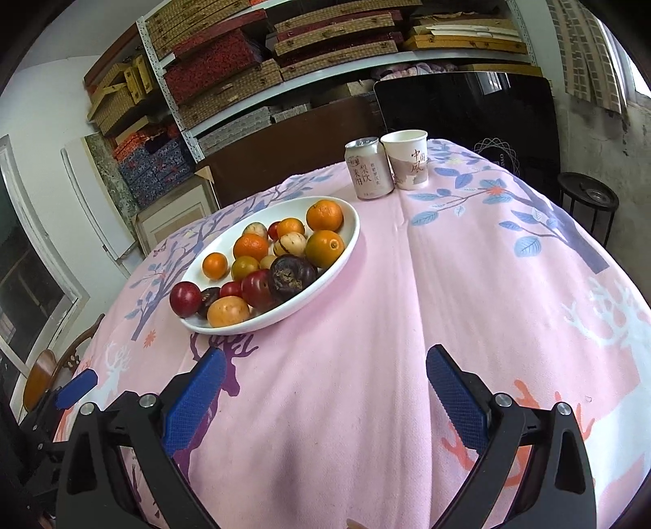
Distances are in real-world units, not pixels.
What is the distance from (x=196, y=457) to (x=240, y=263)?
20.7 centimetres

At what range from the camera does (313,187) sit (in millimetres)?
491

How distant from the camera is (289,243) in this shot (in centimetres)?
27.2

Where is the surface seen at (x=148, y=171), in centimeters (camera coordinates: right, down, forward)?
(-108.3, -64.4, 113.2)

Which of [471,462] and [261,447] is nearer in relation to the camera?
[471,462]

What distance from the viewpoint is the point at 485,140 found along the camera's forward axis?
83.3 centimetres

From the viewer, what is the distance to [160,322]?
317 mm

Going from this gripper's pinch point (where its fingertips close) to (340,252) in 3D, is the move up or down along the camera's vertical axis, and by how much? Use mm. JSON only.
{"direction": "up", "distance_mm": 60}

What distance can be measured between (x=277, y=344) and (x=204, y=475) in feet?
0.466

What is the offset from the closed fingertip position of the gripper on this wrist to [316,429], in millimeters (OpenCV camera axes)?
(-8, 69, 22)

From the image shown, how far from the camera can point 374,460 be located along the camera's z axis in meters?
0.122

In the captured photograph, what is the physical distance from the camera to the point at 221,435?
0.164m

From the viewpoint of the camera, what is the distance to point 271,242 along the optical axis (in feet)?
1.184

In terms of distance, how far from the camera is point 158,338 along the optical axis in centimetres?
28.9

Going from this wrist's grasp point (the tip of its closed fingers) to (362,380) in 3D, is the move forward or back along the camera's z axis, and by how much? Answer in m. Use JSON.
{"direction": "forward", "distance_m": 0.040}

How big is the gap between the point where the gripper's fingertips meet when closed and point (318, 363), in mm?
72

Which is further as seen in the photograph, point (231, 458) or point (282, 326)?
point (282, 326)

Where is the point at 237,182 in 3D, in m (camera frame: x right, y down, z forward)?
(-0.442, -0.463, 1.114)

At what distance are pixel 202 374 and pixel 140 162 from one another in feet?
5.426

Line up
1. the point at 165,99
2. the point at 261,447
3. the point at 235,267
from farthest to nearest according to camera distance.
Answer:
the point at 165,99 > the point at 235,267 > the point at 261,447

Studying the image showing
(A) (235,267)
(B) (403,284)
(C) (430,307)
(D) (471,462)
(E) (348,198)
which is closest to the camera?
(D) (471,462)

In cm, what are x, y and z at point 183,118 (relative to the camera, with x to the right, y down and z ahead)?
(-71.3, -79.0, 90.9)

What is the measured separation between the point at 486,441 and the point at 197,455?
21.2 cm

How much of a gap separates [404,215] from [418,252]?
84 millimetres

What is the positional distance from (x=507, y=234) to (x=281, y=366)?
25.0 centimetres

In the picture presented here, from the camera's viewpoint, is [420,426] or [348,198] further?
[348,198]

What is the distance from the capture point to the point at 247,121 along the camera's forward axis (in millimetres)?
997
